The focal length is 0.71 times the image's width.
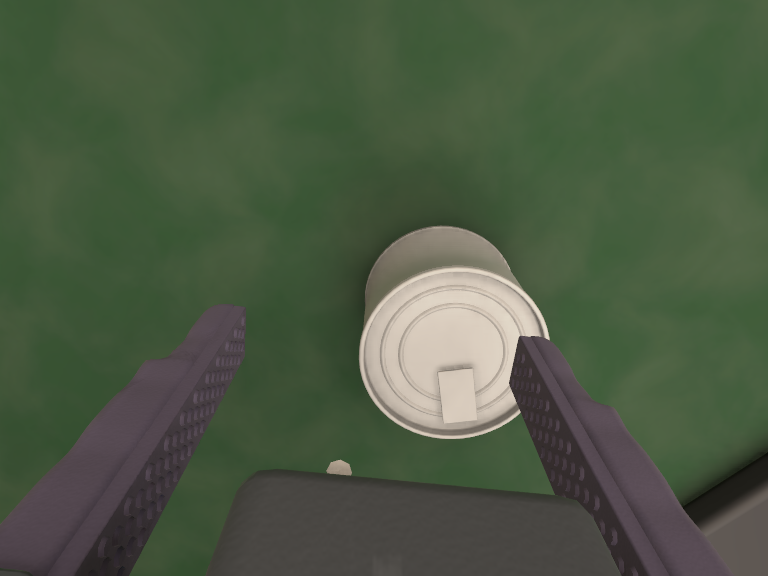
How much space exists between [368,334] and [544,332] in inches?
2.63

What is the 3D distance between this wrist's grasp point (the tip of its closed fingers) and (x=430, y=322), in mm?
48

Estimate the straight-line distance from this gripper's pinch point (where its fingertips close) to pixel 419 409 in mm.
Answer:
67

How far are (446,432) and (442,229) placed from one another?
9.1cm

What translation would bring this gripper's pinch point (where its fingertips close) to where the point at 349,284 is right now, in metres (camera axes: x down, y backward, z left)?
(-0.019, -0.104, 0.016)

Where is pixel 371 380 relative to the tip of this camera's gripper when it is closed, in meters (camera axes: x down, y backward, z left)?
(0.019, -0.053, 0.004)

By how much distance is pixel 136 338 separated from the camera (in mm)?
283

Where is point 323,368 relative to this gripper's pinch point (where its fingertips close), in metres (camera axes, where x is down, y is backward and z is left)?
(0.024, -0.120, 0.030)

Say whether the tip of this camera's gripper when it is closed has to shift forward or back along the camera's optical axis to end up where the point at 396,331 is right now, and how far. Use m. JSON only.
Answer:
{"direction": "forward", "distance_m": 0.046}

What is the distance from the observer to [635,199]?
0.843 ft

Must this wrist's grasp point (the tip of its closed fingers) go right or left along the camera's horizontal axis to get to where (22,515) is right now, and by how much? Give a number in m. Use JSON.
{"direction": "left", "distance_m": 0.051}

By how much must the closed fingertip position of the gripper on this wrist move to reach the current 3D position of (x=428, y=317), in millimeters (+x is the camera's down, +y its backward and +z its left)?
(-6, -44, -18)

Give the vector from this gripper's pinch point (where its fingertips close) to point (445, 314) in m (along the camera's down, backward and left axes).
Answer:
(-0.007, -0.043, -0.024)

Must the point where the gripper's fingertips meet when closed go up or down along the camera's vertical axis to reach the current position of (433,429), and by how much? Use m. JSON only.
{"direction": "down", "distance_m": 0.041}

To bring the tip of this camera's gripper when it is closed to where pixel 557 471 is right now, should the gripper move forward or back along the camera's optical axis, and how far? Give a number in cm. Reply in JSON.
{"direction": "back", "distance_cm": 4.3}

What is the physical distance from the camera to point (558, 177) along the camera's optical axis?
25.4 centimetres

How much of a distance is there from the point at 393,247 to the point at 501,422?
0.301 ft

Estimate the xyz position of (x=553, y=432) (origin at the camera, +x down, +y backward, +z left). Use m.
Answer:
(0.034, -0.129, -0.040)

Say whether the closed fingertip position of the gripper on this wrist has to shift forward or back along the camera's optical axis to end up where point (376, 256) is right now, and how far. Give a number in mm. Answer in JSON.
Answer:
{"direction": "forward", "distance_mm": 99}

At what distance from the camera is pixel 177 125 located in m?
0.25
